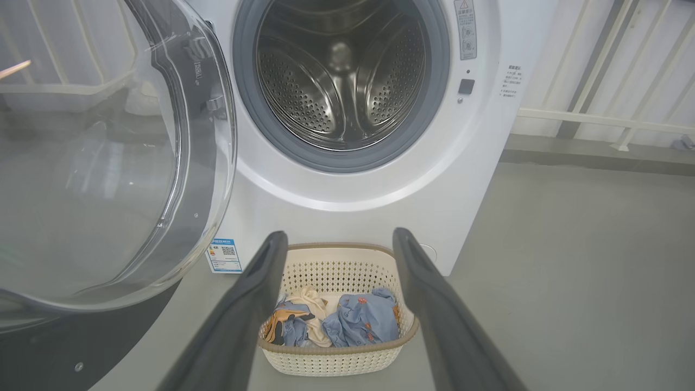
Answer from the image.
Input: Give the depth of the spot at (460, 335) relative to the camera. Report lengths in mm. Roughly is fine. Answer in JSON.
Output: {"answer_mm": 67}
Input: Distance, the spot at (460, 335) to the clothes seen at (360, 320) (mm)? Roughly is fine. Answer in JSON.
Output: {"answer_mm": 461}
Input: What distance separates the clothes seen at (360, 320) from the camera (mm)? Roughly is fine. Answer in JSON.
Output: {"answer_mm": 483}
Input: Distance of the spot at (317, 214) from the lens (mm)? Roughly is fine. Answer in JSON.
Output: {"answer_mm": 537}
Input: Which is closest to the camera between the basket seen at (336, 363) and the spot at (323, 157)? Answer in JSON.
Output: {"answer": "basket seen at (336, 363)"}
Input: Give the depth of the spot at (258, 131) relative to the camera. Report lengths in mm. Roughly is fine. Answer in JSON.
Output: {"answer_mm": 454}
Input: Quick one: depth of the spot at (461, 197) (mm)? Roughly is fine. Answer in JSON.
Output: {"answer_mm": 524}
